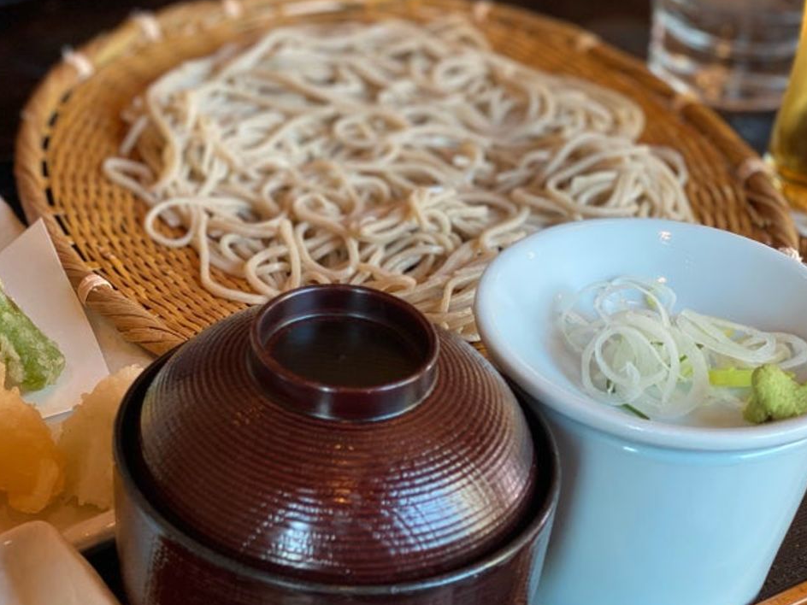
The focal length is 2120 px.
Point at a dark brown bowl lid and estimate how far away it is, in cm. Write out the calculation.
Location: (338, 441)
Edge pixels: (143, 411), (534, 471)
Size in the image = √((534 - 143)² + (471 - 411)²) = 396 px
Real size ≈ 9.0 cm
Distance = focal length · real size / size in the image = 2120 · 9.0 / 396 = 48.2 cm
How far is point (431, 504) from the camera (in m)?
0.475
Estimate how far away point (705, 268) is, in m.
0.551
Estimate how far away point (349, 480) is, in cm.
47.5
